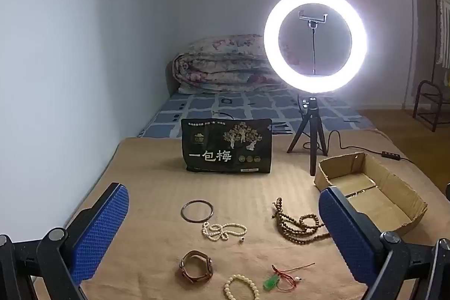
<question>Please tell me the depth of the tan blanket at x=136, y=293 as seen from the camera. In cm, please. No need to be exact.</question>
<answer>29 centimeters</answer>
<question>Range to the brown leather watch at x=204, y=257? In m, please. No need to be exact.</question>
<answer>0.35 meters</answer>
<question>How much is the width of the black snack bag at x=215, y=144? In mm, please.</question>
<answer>143 millimeters</answer>
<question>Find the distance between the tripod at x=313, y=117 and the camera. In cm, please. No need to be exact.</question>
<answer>58 centimeters</answer>
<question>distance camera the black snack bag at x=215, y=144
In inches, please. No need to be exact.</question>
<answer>24 inches</answer>
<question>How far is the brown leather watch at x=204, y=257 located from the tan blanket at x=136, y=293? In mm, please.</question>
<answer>139 millimeters</answer>
